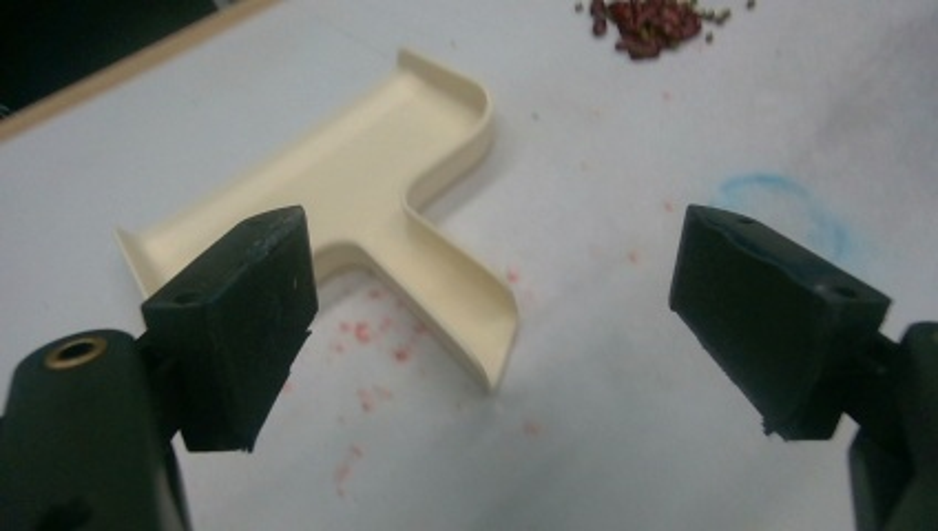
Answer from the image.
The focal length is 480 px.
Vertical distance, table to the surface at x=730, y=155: 0.0 cm.
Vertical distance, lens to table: 15.0 cm.
